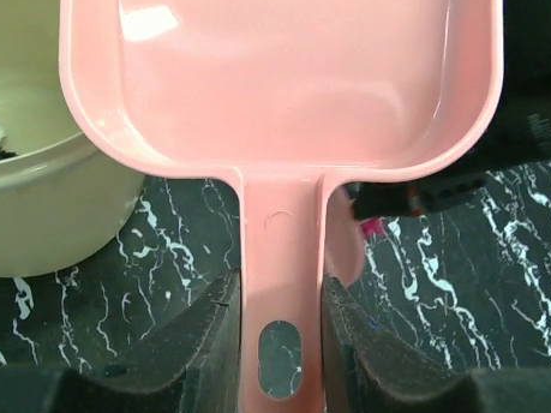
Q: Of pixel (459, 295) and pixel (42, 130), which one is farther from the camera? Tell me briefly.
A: I'd go with pixel (459, 295).
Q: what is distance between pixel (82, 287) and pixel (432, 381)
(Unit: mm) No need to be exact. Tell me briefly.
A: The distance is about 412 mm.
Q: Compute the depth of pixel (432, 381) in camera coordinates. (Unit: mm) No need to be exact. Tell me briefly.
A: It's 68 mm away.
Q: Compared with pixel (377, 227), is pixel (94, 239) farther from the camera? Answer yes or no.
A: No
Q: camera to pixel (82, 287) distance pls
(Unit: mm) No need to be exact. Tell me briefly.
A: Depth: 426 mm.
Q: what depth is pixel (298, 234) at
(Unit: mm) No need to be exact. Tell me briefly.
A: The camera is 141 mm from pixel (298, 234).
